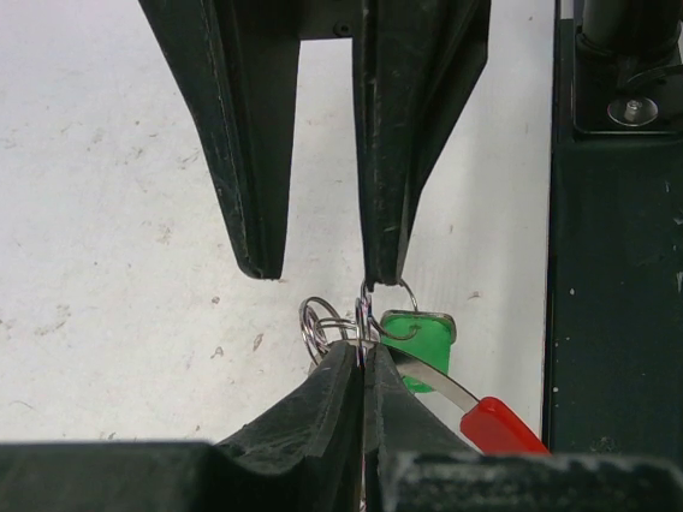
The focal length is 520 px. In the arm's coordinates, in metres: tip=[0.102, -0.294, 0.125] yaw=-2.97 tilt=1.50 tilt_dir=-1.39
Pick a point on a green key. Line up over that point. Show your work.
Green key: pixel (431, 341)
Spot straight below the gripper: (411, 471)
Gap right in the picture ≈ 0.019 m
Gap up in the picture ≈ 0.009 m
Picture right, in the arm's axes = (cos(yaw), sin(yaw)) = (cos(-2.97), sin(-2.97)) = (-0.985, -0.171)
Picture up, in the arm's axes = (-sin(yaw), cos(yaw)) = (0.171, -0.985)
Move = gap right · picture right + gap up · picture up = 0.019 · (-0.985, -0.171) + 0.009 · (0.171, -0.985) = (-0.017, -0.012) m
New position = tip + move = (0.102, -0.294) + (-0.017, -0.012) = (0.085, -0.306) m
Length of the move = √((-0.017)² + (-0.012)²) = 0.021 m
Already lined up (within 0.02 m)? 0.021 ≥ 0.02, so no
